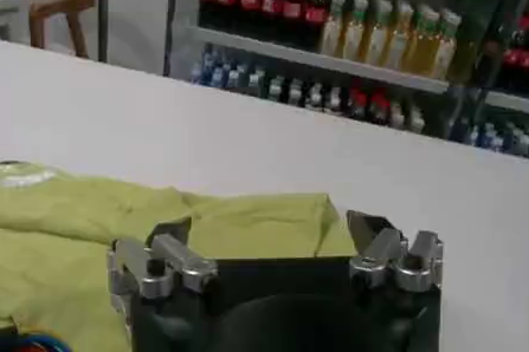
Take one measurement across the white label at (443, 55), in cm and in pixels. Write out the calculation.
Actual span ≈ 11.9 cm
Edge pixels: (436, 78), (449, 41)
Span in the image = √((449 - 436)² + (78 - 41)²) = 39 px
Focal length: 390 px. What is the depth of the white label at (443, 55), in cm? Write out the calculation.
Distance from the camera = focal length · actual span / span in the image = 390 · 11.9 / 39 = 119.0 cm
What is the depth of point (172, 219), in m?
0.34
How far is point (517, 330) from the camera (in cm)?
29.0
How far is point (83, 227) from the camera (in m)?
0.30
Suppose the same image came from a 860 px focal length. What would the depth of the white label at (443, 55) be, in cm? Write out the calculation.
Distance from the camera = focal length · actual span / span in the image = 860 · 11.9 / 39 = 262.4 cm
